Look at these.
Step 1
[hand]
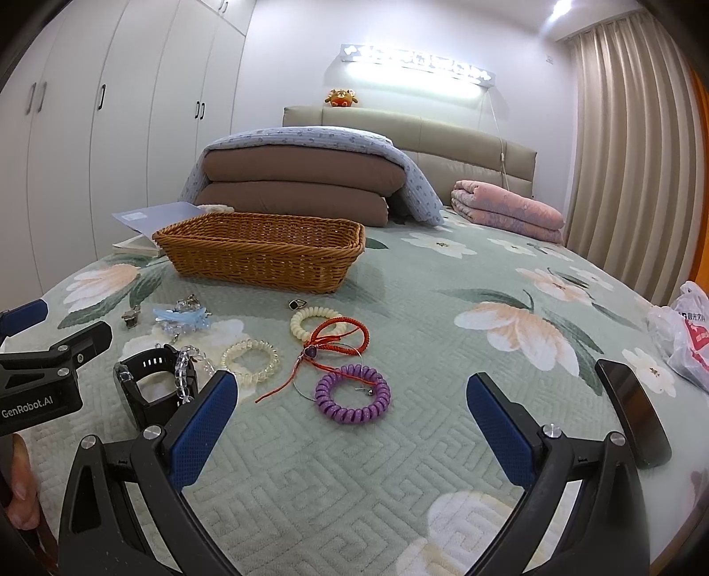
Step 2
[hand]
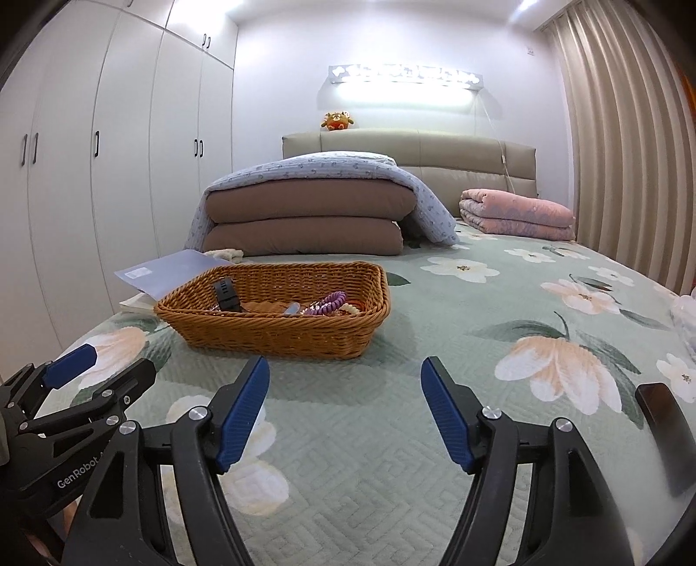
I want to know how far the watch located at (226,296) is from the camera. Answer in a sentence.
That's 28.1 cm.
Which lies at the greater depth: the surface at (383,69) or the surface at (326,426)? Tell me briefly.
Probably the surface at (383,69).
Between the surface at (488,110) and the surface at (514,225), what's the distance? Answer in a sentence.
It comes to 116.1 cm.
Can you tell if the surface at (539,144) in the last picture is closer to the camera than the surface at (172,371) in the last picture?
no
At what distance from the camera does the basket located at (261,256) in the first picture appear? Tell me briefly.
Around 29.2 cm.
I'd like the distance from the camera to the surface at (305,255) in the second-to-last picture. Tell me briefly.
Maybe 28.6 cm.
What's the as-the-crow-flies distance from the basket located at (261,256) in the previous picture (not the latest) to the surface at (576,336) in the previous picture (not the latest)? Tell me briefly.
approx 44.0 cm
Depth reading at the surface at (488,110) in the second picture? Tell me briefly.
Maybe 150.9 cm.
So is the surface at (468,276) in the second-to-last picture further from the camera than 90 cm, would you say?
no
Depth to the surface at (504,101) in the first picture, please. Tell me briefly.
Roughly 148.8 cm from the viewpoint.
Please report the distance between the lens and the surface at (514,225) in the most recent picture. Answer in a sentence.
It's roughly 112.4 cm from the lens.
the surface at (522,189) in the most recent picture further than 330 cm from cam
no
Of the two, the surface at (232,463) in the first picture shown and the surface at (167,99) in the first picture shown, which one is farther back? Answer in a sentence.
The surface at (167,99) in the first picture shown is more distant.
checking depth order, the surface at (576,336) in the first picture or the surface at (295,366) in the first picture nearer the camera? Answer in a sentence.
The surface at (295,366) in the first picture is nearer.
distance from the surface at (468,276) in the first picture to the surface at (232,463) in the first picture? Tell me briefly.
Just about 44.8 cm.
